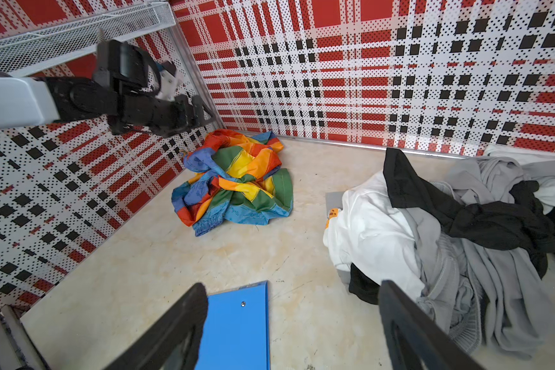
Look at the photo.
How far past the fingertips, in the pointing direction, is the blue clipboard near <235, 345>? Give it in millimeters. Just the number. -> 134
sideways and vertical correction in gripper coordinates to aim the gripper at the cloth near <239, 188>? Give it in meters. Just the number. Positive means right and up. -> [-0.129, -0.175]
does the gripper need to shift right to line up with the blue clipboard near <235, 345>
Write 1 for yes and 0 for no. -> 0
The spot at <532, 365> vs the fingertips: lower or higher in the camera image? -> lower
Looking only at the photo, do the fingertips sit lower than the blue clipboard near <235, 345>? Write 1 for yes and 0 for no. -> 0
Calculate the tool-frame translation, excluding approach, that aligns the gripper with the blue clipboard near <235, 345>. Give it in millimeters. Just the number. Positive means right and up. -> [-96, -302]
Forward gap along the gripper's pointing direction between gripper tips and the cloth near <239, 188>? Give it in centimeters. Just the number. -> 38.3
